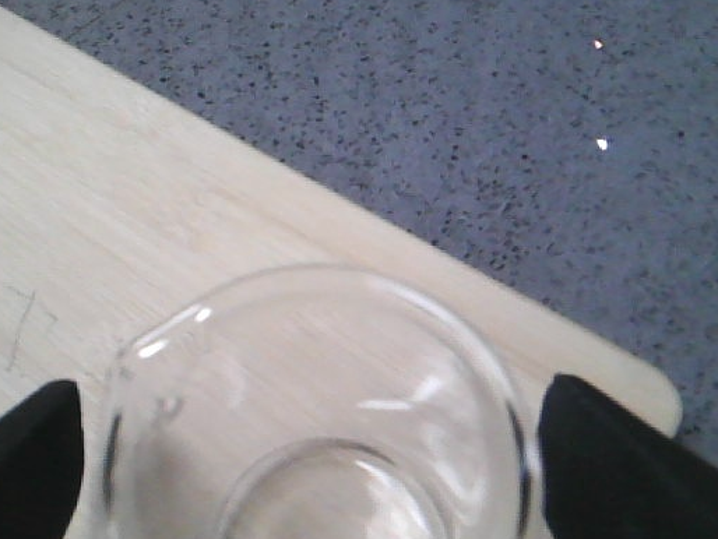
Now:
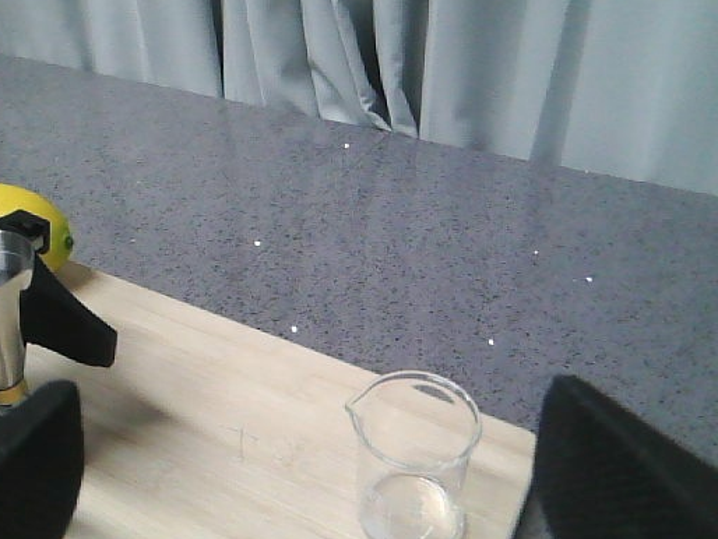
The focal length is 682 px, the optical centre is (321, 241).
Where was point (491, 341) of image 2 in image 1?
[602, 142]
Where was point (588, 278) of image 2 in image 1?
out of view
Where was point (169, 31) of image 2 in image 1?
out of view
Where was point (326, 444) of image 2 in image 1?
[194, 352]
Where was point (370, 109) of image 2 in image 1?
out of view
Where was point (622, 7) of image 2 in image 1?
out of view
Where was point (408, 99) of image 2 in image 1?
out of view
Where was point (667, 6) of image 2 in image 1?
out of view
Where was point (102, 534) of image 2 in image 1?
out of view
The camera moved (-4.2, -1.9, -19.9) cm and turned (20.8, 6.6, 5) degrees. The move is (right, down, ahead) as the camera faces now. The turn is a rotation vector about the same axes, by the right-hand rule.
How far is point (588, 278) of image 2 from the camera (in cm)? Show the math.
Match in image 1: out of view, so can't triangulate
Depth ≈ 46.9 cm
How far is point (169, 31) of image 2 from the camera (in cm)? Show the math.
Match in image 1: out of view, so can't triangulate
Depth ≈ 74.7 cm
